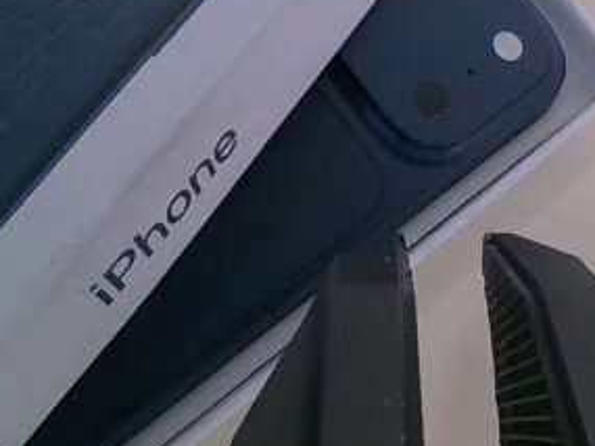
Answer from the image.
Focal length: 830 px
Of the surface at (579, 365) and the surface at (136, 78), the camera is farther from the surface at (136, 78).
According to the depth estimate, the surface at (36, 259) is 4 inches from the camera.
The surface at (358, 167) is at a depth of 6 inches.
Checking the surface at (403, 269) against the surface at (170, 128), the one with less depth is the surface at (403, 269).
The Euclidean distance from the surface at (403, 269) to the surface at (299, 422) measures 1 inch.
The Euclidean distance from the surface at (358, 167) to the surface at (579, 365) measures 3 inches.
